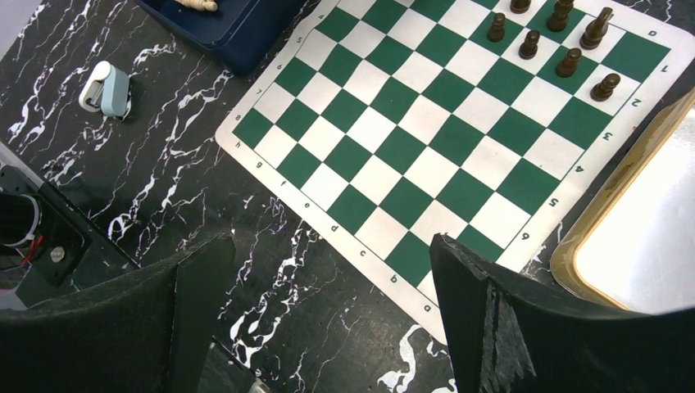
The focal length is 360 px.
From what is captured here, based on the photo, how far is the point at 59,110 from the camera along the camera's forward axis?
19.10 inches

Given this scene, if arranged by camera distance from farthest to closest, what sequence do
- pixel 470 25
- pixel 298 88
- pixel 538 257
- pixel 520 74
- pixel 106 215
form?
1. pixel 106 215
2. pixel 298 88
3. pixel 470 25
4. pixel 520 74
5. pixel 538 257

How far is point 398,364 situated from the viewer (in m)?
0.306

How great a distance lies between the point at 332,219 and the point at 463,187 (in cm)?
12.6

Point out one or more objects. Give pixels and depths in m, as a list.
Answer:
- dark blue box (238, 29): 0.362 m

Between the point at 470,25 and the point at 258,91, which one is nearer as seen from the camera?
the point at 470,25

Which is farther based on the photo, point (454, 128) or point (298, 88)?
point (298, 88)

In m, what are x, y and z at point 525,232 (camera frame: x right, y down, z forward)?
(0.150, 0.028, 0.299)

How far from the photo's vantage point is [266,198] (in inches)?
14.63

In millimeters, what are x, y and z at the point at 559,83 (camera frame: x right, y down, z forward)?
(190, -105, 316)

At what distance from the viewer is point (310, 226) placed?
1.158 ft

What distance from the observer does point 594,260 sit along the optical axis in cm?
28.0

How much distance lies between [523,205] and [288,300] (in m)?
0.232

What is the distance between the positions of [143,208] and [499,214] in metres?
0.386

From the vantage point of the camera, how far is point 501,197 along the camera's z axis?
310 millimetres

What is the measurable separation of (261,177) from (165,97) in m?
0.180

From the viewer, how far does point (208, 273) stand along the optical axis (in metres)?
0.124

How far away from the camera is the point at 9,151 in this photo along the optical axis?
0.496 m
